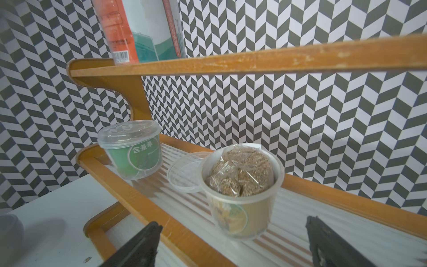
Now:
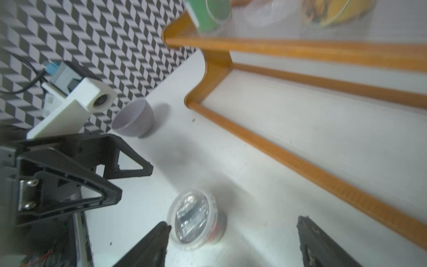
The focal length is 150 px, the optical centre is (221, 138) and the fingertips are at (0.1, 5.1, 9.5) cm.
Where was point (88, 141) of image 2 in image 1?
out of view
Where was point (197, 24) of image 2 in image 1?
[114, 164]
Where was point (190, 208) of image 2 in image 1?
out of view
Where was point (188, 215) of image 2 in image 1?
out of view
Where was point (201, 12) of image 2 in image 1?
[120, 159]
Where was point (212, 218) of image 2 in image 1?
out of view
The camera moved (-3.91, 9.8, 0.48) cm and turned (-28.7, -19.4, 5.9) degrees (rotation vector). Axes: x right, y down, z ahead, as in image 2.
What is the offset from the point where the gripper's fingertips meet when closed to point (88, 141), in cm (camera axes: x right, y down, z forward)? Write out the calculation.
Match in image 1: out of view, so can't triangulate
Depth ≈ 20.4 cm
Right of the camera ≈ -18.3 cm
Down from the camera ≈ 0.3 cm
Offset = (right, down, depth) − fingertips = (-18.3, 0.3, 20.4) − (0.1, 5.1, 9.5) = (-18.4, -4.8, 10.9) cm
Is that point where the fingertips would close? no
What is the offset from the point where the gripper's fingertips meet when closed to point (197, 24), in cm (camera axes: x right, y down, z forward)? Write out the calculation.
Match in image 1: (114, 164)
Lens distortion: small, but non-square pixels can throw off triangulation
Depth ≈ 23.6 cm
Right of the camera ≈ -3.9 cm
Down from the camera ≈ -17.0 cm
Offset = (right, down, depth) − fingertips = (-3.9, -17.0, 23.6) − (0.1, 5.1, 9.5) = (-4.0, -22.1, 14.1) cm
Is that point where the fingertips would close? no
